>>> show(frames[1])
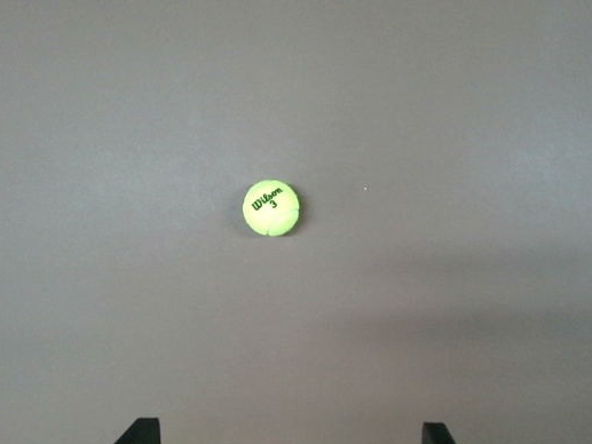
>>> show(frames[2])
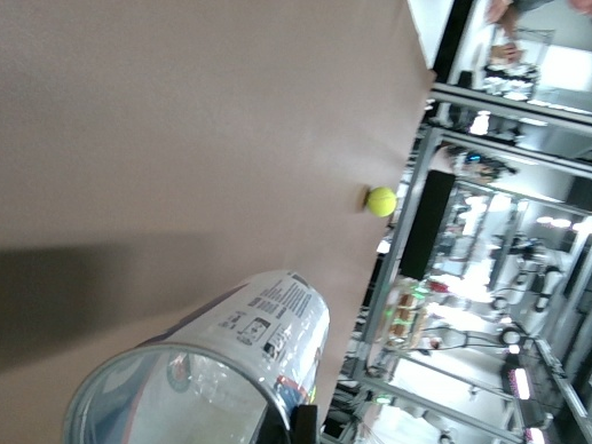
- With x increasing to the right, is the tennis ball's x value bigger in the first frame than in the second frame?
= no
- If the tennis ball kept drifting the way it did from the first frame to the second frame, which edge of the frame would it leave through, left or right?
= right
